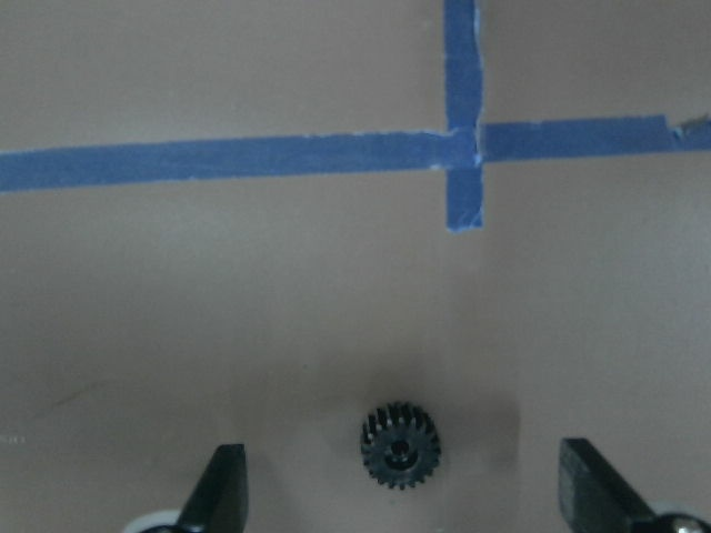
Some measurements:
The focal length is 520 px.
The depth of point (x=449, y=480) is 0.154 meters.
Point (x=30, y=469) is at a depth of 0.146 meters.
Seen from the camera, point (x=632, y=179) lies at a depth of 0.139 meters.
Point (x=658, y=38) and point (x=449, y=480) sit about 0.135 meters from each other.
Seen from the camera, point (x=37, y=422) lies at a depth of 0.144 meters.
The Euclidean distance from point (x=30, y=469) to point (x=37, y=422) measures 0.015 meters.
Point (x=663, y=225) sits 0.142 meters from the camera.
